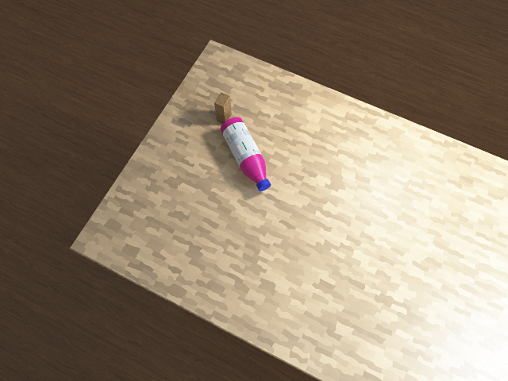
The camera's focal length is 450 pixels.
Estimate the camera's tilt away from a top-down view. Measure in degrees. around 22°
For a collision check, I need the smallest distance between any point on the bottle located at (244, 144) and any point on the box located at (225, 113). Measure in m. around 0.021 m
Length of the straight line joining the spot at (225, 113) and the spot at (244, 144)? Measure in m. around 0.101 m
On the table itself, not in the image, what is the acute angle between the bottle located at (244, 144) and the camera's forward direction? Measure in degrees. around 26°
